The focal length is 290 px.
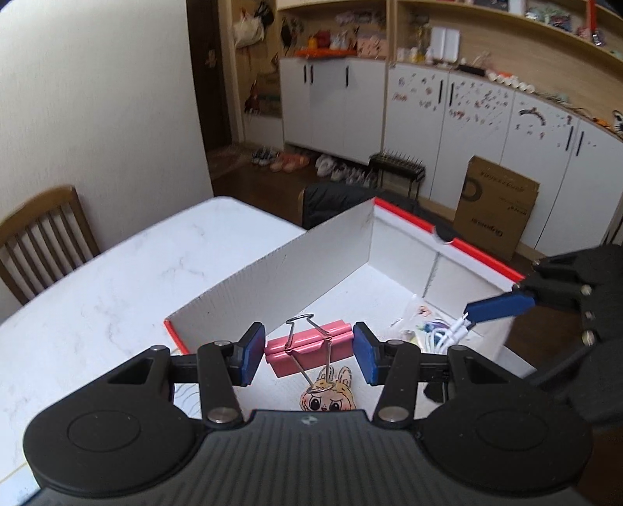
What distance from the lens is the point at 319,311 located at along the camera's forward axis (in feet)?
1.159

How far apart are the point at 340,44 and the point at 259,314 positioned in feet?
8.068

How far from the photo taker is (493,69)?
128.8 centimetres

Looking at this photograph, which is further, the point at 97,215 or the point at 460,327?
the point at 97,215

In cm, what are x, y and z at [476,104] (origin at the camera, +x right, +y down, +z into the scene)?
(96.2, -89.0, 129.4)

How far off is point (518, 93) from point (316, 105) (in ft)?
4.936

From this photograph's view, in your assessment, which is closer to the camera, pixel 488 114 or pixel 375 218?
pixel 375 218

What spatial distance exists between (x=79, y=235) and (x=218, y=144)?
7.692ft

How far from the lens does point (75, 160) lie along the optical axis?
2.490ft

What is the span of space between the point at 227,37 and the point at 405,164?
2168 millimetres

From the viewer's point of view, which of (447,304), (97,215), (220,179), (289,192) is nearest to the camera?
(447,304)

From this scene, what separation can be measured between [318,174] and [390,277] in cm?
208.6

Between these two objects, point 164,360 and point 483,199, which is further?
point 483,199

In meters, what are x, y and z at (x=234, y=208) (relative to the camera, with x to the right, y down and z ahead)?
(-0.145, -0.098, 0.549)

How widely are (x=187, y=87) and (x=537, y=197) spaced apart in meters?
1.801

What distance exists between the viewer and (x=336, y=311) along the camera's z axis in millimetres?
355

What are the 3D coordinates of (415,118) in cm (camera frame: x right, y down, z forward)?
(67.7, -89.5, 161.9)

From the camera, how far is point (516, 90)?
3.543 feet

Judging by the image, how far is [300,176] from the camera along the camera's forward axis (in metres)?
2.366

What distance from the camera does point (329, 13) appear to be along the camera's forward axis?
181.4 cm

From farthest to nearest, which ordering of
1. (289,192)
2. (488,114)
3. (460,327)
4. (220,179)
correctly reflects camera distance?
(220,179), (289,192), (488,114), (460,327)

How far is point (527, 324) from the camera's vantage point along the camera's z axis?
1.146 meters

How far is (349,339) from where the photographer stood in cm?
14.8
